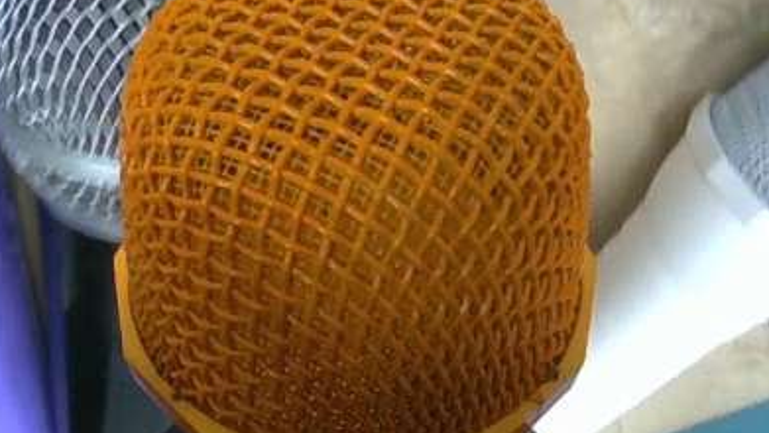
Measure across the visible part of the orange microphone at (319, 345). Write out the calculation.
Physical size ≈ 5.2 cm
Edges: (124, 345), (583, 345)
Apparent size = 583 − 124 = 459 px
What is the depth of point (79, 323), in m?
0.185
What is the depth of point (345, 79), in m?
0.077
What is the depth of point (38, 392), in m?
0.214
